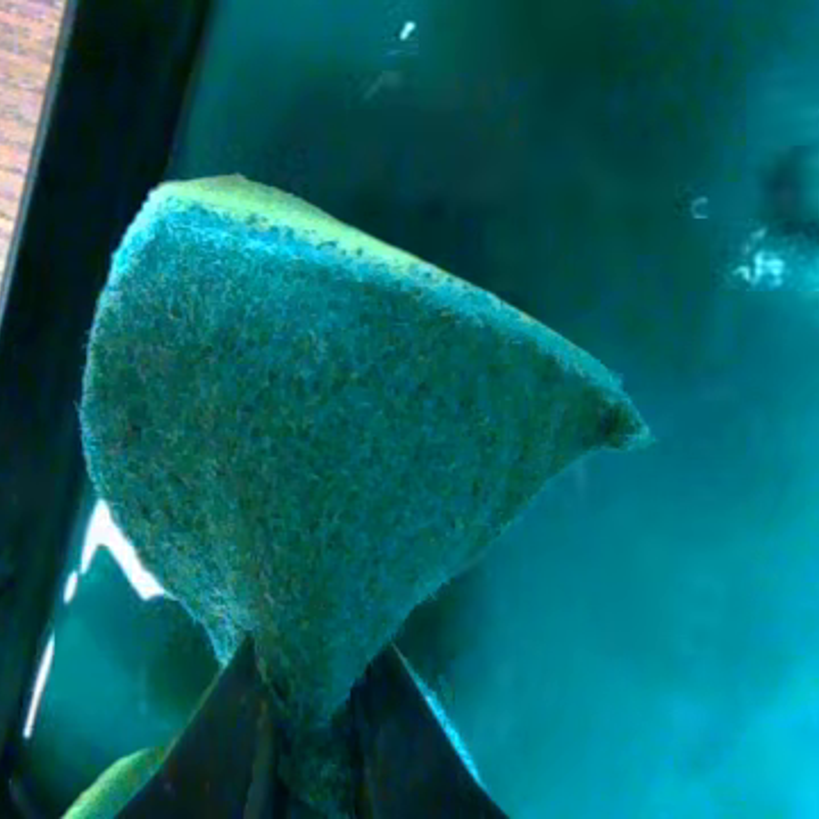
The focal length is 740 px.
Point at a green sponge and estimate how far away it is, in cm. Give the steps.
Position in the image: (310, 433)
Opposite edges: (98, 301), (449, 579)
Span in pixels = √((449 - 98)² + (579 - 301)²) = 448 px
Actual span ≈ 5.2 cm
Depth = focal length · actual span / span in pixels = 740 · 5.2 / 448 = 8.6 cm
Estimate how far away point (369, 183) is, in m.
0.127
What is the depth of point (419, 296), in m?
0.079
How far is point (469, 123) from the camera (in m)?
0.125
